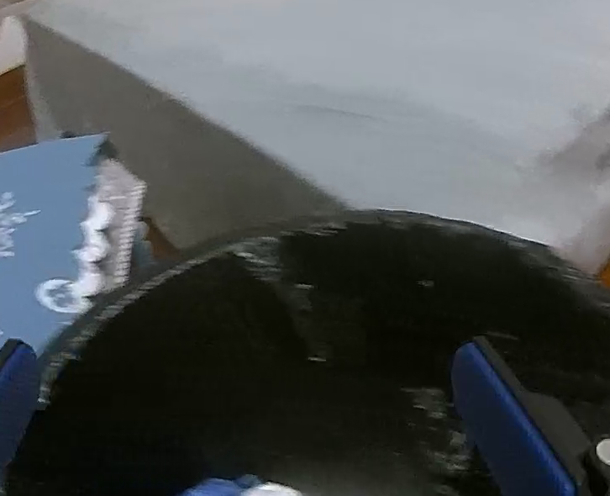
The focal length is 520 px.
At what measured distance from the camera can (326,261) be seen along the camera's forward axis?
0.314 meters

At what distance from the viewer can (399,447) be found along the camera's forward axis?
0.335 metres

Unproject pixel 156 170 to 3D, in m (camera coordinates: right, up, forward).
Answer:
(-0.276, 0.144, 0.926)

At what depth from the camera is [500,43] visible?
665mm

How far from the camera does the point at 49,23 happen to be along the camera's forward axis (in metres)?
1.249

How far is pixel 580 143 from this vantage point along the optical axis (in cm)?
53.0

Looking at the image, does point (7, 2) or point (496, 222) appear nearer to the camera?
point (496, 222)

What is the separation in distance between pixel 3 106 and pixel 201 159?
1750 millimetres

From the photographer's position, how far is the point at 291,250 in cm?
31.2

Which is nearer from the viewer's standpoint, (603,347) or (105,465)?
(603,347)

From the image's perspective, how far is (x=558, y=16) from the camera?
0.754 meters

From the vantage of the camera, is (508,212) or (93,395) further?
(508,212)

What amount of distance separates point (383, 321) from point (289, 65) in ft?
1.514

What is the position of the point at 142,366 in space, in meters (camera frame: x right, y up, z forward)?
(-0.093, -0.070, 0.285)

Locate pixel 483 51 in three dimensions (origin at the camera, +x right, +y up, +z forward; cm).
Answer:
(25.1, 26.2, 64.1)

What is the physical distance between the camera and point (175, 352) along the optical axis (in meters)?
0.296

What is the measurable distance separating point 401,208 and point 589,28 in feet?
1.892

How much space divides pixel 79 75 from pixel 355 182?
3.114 ft

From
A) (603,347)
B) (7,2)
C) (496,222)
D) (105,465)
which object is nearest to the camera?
(603,347)

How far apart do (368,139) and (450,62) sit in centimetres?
20.4

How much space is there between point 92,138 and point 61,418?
13.18 inches

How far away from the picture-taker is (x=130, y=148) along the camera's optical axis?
99.8 centimetres

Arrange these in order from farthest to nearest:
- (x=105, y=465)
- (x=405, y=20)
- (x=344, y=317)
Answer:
(x=405, y=20) → (x=344, y=317) → (x=105, y=465)
